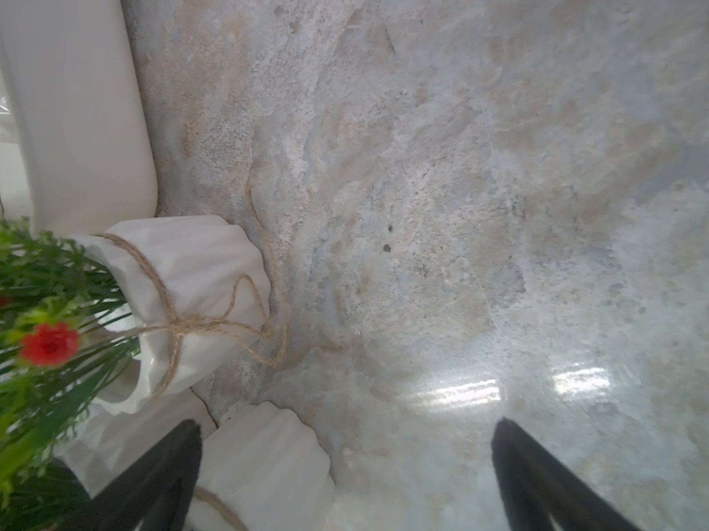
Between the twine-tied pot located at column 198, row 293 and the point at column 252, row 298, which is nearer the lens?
twine-tied pot located at column 198, row 293

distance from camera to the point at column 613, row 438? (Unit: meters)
0.153

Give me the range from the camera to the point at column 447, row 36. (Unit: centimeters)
14.7

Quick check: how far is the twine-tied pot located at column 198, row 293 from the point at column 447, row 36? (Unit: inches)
6.8

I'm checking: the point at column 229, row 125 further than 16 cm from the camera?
Yes.

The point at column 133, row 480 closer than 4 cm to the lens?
No.

